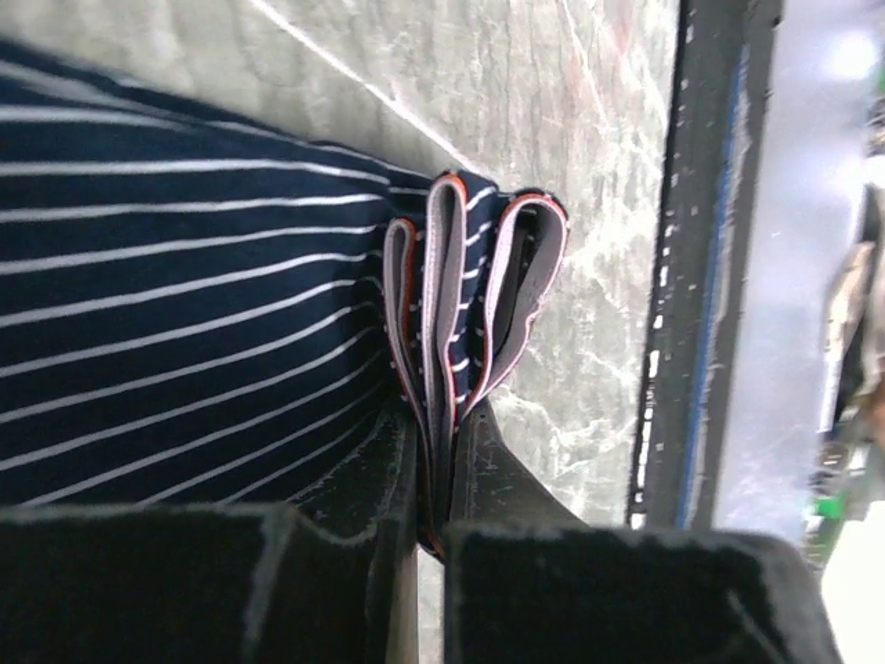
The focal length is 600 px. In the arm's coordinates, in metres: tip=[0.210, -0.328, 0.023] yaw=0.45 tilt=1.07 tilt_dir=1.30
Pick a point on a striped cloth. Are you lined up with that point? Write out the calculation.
Striped cloth: pixel (140, 277)
Going straight down, the gripper lands at: (411, 395)
Offset right in the image ≈ -0.065 m
Offset up in the image ≈ 0.035 m
Image right, in the arm's axes = (cos(yaw), sin(yaw)) = (cos(0.45), sin(0.45)) = (0.900, 0.435)
Image up, in the arm's axes = (-sin(yaw), cos(yaw)) = (-0.435, 0.900)
Move = offset right × image right + offset up × image up = -0.065 × (0.900, 0.435) + 0.035 × (-0.435, 0.900) = (-0.074, 0.003) m
New position = tip + move = (0.210, -0.328) + (-0.074, 0.003) = (0.136, -0.325) m
Length of the move = √((-0.074)² + 0.003²) = 0.074 m
Lined up (within 0.02 m)? 0.074 ≥ 0.02, so no
